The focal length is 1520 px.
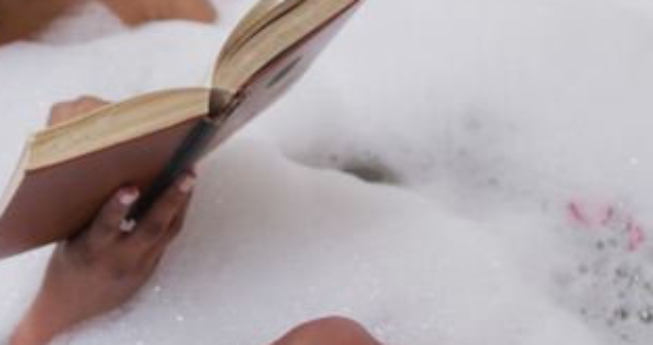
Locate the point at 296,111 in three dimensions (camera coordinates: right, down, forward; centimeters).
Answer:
(-3, -6, 152)

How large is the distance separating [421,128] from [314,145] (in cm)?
11

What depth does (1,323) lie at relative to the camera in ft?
4.21

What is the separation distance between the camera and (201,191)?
1.36 m

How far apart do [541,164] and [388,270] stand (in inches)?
9.5

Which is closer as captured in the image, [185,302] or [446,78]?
[185,302]

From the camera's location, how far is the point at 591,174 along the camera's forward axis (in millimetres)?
1463

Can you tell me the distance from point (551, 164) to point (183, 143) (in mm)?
577

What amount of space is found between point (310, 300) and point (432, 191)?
23 cm

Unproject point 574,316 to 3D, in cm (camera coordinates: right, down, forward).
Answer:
(21, 13, 133)

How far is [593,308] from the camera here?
135 centimetres

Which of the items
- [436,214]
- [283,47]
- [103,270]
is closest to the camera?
[283,47]

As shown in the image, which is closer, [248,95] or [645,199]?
[248,95]

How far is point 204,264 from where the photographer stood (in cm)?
131

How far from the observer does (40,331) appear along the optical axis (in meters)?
1.23

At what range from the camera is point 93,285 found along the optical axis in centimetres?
118

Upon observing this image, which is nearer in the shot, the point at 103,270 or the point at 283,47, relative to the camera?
the point at 283,47

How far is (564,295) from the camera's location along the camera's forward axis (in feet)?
4.47

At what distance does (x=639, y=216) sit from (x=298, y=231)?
0.32 metres

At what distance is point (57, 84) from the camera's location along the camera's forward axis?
141 cm

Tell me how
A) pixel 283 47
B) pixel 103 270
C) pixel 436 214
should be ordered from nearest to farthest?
pixel 283 47 < pixel 103 270 < pixel 436 214

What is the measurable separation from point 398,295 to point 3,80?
412 mm

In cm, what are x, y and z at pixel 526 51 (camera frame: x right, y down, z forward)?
(21, -12, 158)
